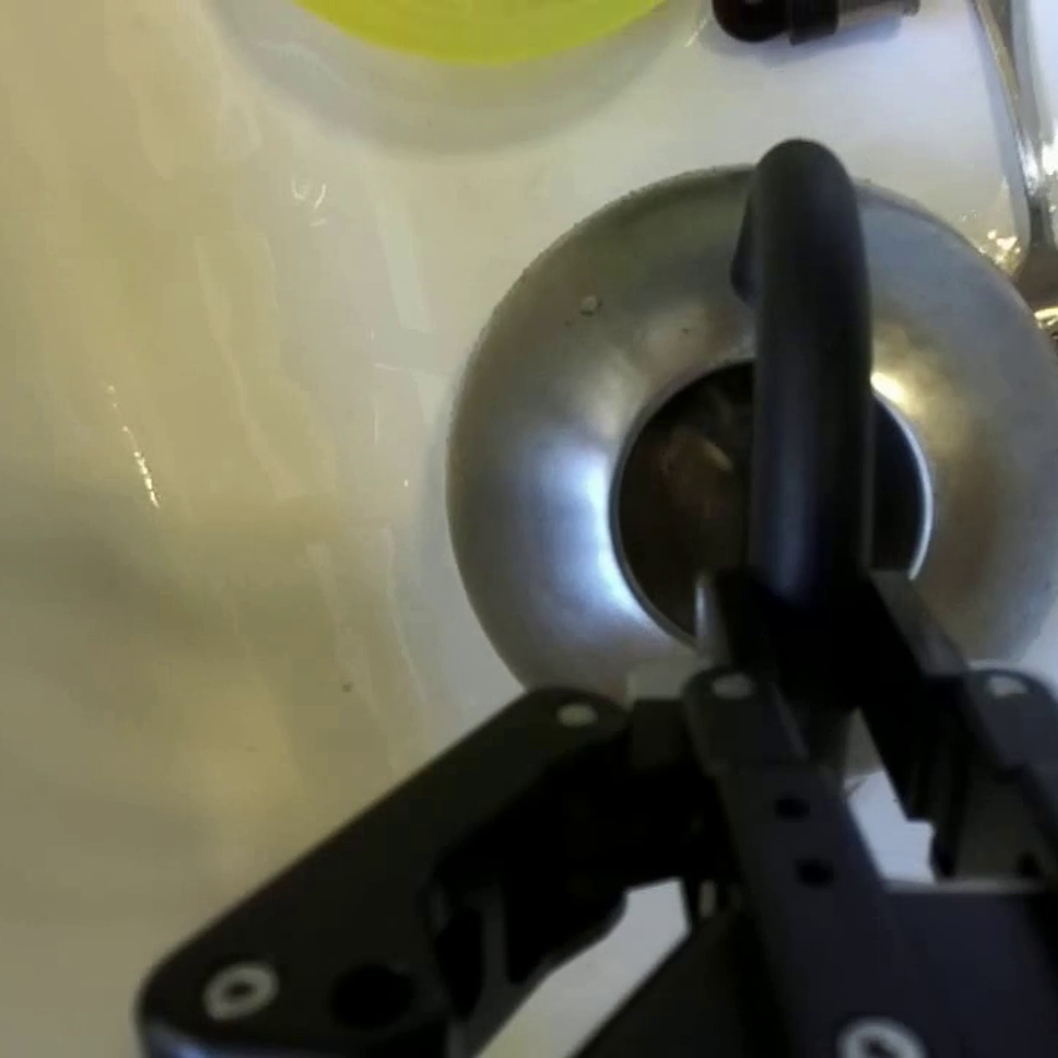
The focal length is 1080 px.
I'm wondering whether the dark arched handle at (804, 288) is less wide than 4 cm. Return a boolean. True
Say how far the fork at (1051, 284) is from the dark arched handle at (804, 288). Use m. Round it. Roughly 0.24 m.
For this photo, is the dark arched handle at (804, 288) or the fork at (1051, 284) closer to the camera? That's the dark arched handle.
